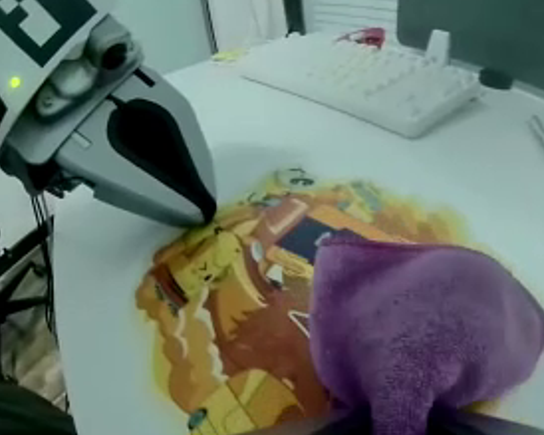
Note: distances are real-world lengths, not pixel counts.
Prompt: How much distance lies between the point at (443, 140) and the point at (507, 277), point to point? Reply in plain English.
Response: My estimate is 19.7 centimetres.

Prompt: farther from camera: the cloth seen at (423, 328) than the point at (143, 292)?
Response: No.

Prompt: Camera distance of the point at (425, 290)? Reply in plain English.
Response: I'd say 11.1 centimetres.

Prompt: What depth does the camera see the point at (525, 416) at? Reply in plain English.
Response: It's 8.0 centimetres away.

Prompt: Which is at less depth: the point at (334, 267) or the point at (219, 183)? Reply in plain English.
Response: The nearer one is the point at (334, 267).

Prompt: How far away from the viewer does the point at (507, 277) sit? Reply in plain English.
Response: 10.3 centimetres or so.

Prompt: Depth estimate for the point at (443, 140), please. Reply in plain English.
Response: Maybe 25.8 centimetres.

